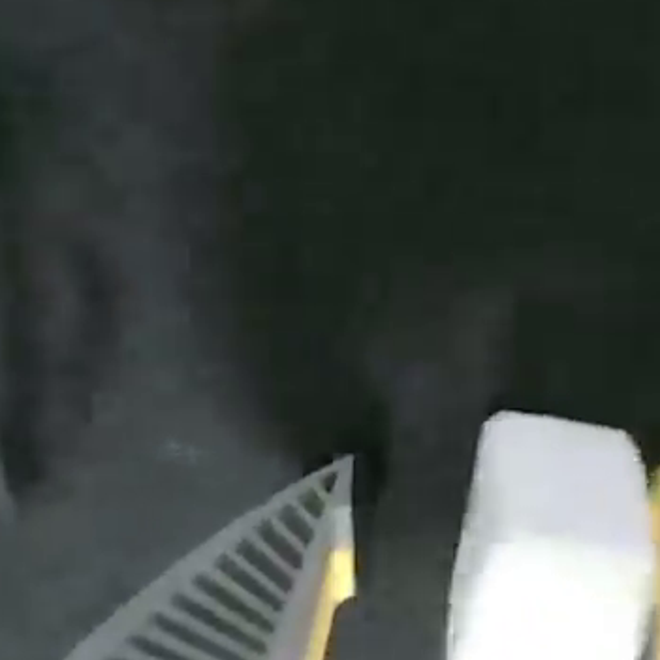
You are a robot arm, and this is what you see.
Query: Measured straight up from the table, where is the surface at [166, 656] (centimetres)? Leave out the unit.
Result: 3.5
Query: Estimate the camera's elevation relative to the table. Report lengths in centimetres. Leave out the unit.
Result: 9.3
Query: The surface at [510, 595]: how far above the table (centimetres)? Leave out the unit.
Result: 2.6
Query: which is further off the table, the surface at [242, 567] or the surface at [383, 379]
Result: surface at [242, 567]
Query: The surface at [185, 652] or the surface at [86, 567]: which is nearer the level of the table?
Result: surface at [86, 567]
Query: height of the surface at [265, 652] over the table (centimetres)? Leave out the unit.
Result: 3.3
